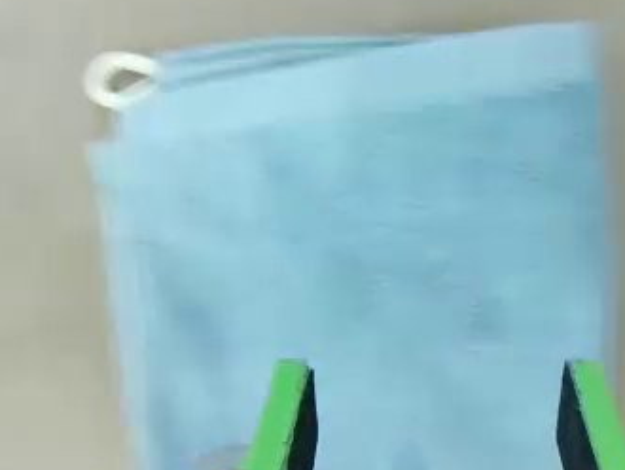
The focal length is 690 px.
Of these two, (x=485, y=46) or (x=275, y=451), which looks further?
(x=485, y=46)

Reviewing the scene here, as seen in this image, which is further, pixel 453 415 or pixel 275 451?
pixel 453 415

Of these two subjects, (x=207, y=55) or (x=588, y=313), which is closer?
(x=588, y=313)

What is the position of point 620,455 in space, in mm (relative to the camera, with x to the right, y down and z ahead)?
(50, 38, 102)

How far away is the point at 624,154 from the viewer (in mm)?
221

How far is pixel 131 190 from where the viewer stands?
0.263 meters

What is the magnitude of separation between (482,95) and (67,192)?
169 millimetres

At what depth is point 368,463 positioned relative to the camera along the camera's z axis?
249 millimetres

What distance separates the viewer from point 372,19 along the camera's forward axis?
0.785 ft

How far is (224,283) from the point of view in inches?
10.08

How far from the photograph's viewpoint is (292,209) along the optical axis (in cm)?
24.8

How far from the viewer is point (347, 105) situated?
0.789ft

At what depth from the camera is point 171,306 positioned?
262 mm

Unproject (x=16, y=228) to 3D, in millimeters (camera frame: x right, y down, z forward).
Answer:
(-129, -2, 279)

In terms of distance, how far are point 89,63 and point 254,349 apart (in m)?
0.132

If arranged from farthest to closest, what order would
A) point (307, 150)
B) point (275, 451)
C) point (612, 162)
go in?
point (307, 150), point (612, 162), point (275, 451)

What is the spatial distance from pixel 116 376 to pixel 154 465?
3.9 centimetres

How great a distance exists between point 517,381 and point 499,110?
97 millimetres

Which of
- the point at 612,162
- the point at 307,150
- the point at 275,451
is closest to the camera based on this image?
the point at 275,451

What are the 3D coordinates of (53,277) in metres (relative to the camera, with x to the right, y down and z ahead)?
(-0.109, 0.018, 0.276)

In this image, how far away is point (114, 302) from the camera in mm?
269

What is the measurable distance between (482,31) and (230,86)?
94 mm

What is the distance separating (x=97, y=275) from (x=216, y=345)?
5.8cm
